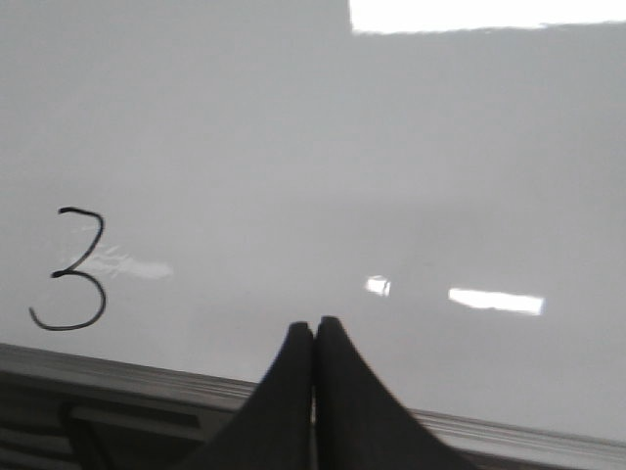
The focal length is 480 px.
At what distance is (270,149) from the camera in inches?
12.21

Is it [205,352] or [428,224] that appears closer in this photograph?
[428,224]

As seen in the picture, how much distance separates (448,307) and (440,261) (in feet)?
0.090

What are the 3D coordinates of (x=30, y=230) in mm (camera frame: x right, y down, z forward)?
(-208, 4, 352)

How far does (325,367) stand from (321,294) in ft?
0.695

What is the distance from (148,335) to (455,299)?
20.4 centimetres

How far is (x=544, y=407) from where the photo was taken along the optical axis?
274mm

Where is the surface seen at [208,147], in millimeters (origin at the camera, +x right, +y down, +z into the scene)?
(-72, -52, 320)

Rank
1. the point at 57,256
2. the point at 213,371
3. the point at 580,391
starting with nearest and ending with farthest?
the point at 580,391
the point at 213,371
the point at 57,256

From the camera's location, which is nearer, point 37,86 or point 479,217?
point 479,217

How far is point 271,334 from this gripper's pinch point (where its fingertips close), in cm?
19.7

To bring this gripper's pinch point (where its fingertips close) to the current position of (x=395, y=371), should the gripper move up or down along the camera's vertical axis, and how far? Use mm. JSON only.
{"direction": "down", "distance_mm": 57}

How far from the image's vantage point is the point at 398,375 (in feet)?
0.954

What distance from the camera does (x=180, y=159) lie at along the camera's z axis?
324mm

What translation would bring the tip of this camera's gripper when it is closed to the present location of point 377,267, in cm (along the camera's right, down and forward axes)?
(3.6, -0.5, 17.7)

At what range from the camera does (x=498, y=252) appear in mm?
280

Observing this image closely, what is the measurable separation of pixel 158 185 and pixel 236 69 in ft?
0.308

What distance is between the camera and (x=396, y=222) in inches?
11.50

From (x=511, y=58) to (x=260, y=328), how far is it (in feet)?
0.732

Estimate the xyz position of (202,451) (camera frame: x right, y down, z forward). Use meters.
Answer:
(-0.016, 0.031, 0.066)

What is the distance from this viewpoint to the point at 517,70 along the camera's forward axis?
0.279 meters

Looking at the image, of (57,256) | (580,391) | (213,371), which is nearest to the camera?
(580,391)

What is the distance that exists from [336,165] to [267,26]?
0.101m

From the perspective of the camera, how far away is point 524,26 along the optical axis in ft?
0.913

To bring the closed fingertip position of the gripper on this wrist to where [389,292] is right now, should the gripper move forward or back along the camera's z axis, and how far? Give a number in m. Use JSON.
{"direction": "forward", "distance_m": 0.175}

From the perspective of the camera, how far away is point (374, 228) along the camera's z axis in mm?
295
